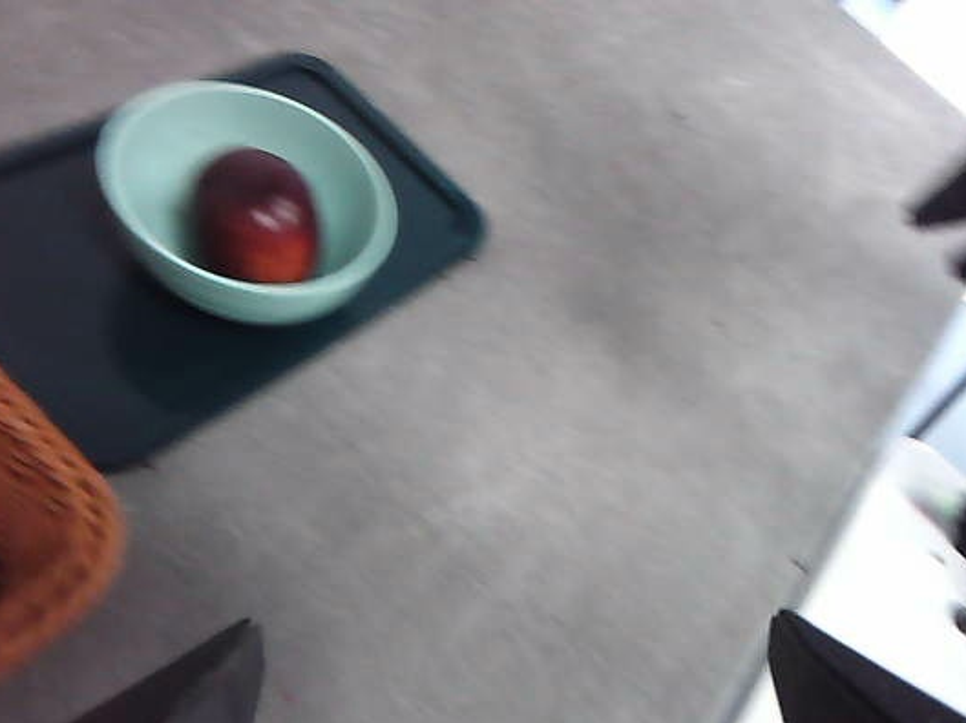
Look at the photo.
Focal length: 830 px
How much approach distance remains between the fingertips and the tray at (50, 349) (cm)? Digits only. -> 24.1
How much approach distance remains between the fingertips and the bowl at (156, 145) (cm)? Digits only. -> 29.3
Should the hand be moved left or right to match up with the bowl at (156, 145)? -> left
sideways move needed to align with the tray at (50, 349) (cm)? Digits only. Positive means right. -> -20.1
